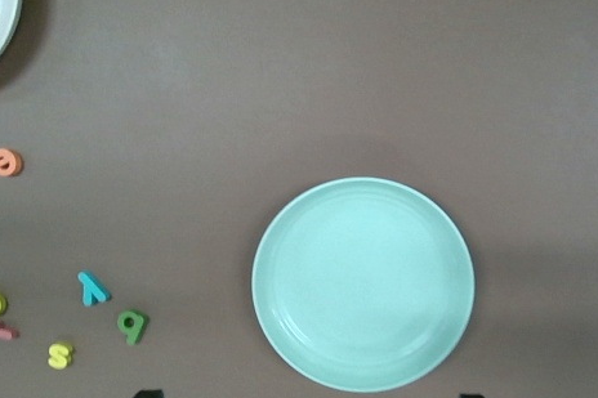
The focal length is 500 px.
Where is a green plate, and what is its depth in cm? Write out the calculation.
Location: (365, 284)
Opposite edges: (251, 285), (474, 285)
Size in the image = 474 − 251 = 223 px
Physical size ≈ 20.0 cm
Depth = focal length × physical size ÷ size in the image = 500 × 20.0 ÷ 223 = 44.8 cm
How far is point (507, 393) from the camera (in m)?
0.483
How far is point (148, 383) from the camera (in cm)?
50.1
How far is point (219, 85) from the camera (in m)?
0.453
